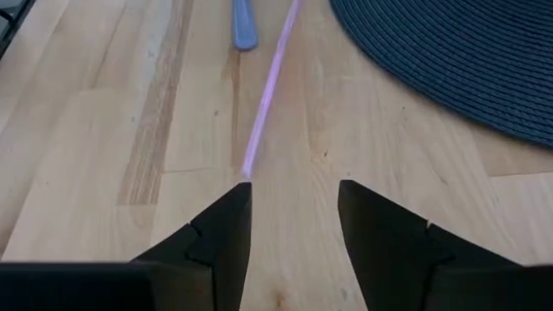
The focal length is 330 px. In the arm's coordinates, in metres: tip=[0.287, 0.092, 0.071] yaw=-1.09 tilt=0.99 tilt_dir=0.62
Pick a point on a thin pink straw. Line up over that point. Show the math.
Thin pink straw: pixel (268, 93)
Where the gripper would land: (312, 257)
Offset right in the image ≈ -0.021 m
Offset up in the image ≈ 0.111 m
Image right, in the arm's axes = (cos(yaw), sin(yaw)) = (cos(-1.09), sin(-1.09)) = (0.462, -0.887)
Image up, in the arm's axes = (-sin(yaw), cos(yaw)) = (0.887, 0.462)
Move = offset right × image right + offset up × image up = -0.021 × (0.462, -0.887) + 0.111 × (0.887, 0.462) = (0.089, 0.070) m
New position = tip + move = (0.287, 0.092) + (0.089, 0.070) = (0.376, 0.162) m
Distance to move = √(0.089² + 0.070²) = 0.113 m
Lined up before moving (within 0.02 m)? 0.113 ≥ 0.02, so no
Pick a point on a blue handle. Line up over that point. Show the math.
Blue handle: pixel (245, 36)
Where the gripper would land: (312, 257)
Offset right in the image ≈ -0.038 m
Offset up in the image ≈ 0.172 m
Image right, in the arm's axes = (cos(yaw), sin(yaw)) = (cos(-1.09), sin(-1.09)) = (0.462, -0.887)
Image up, in the arm's axes = (-sin(yaw), cos(yaw)) = (0.887, 0.462)
Move = offset right × image right + offset up × image up = -0.038 × (0.462, -0.887) + 0.172 × (0.887, 0.462) = (0.135, 0.113) m
New position = tip + move = (0.287, 0.092) + (0.135, 0.113) = (0.422, 0.205) m
Distance to move = √(0.135² + 0.113²) = 0.176 m
Lined up before moving (within 0.02 m)? 0.176 ≥ 0.02, so no
